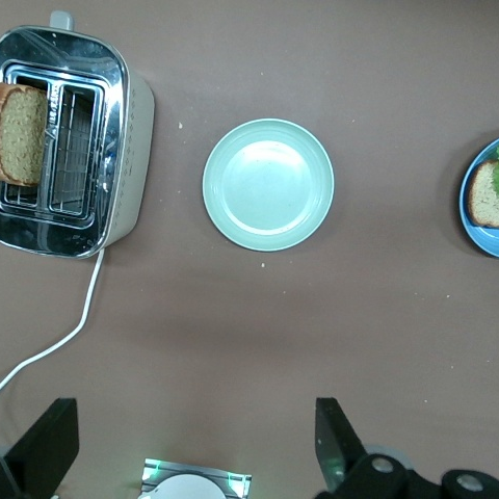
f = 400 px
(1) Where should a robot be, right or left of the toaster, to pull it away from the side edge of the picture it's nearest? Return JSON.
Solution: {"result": "right"}
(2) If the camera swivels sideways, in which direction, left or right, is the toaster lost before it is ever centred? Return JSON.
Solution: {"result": "right"}
